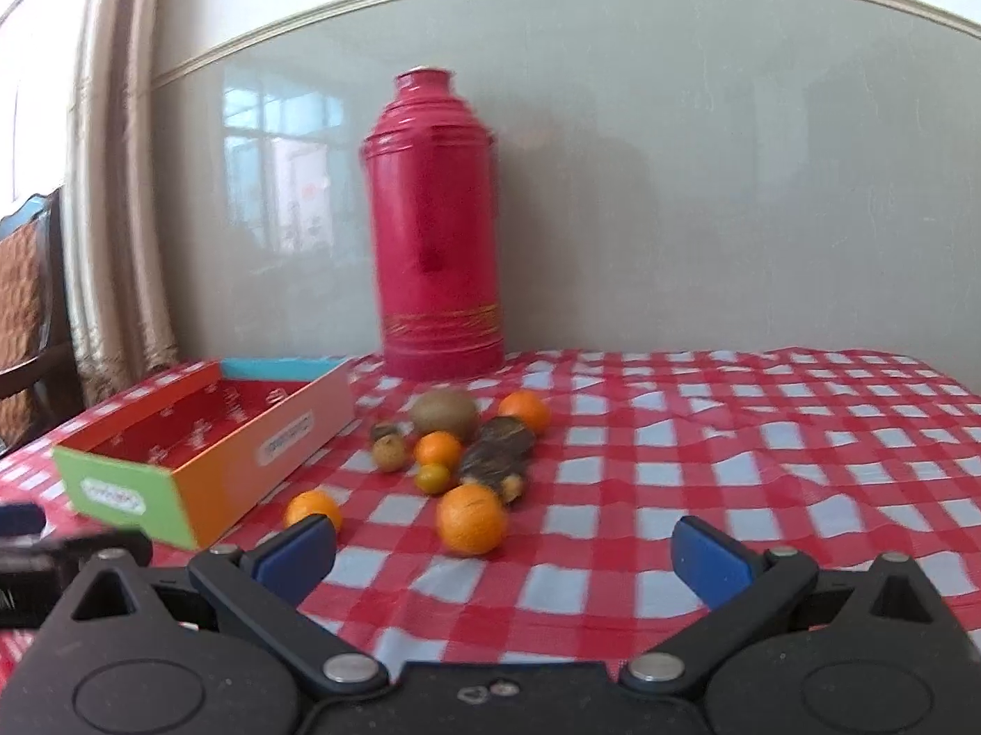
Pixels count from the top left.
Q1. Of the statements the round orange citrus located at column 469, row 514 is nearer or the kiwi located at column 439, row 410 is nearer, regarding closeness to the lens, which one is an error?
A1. the kiwi is nearer

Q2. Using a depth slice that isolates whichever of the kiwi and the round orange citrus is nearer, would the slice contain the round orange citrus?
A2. yes

